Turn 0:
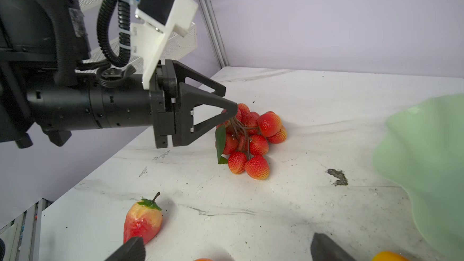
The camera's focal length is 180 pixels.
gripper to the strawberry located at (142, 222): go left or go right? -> left
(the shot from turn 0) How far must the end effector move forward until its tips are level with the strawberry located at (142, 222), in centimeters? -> approximately 12.7 centimetres
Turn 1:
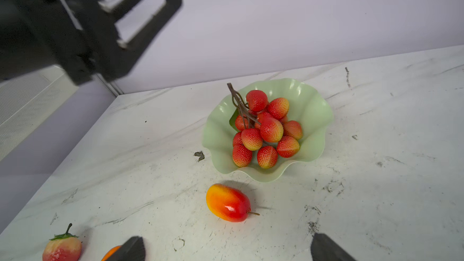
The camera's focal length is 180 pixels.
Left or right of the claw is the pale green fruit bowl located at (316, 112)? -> right
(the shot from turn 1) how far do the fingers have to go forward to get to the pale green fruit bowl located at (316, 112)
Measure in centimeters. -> approximately 23.3 centimetres
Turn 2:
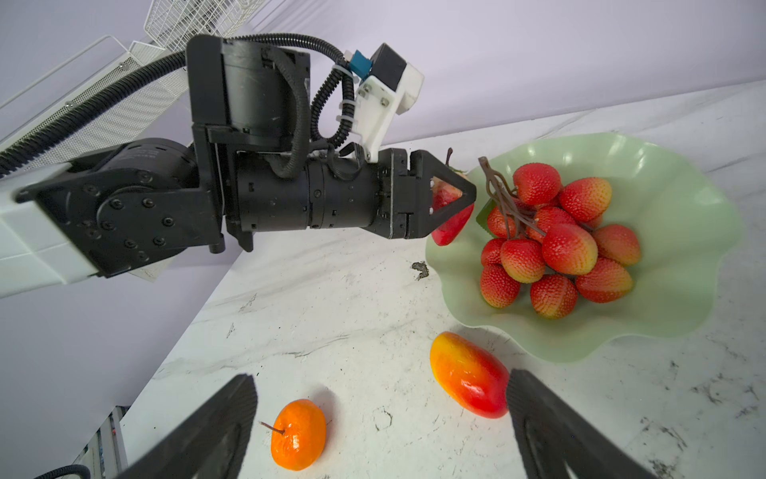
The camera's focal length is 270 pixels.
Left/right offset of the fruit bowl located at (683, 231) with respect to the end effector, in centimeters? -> right by 23.6 centimetres
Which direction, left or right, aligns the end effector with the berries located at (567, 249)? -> right
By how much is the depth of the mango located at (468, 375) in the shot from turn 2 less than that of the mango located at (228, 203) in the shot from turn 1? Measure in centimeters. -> 4.3 centimetres
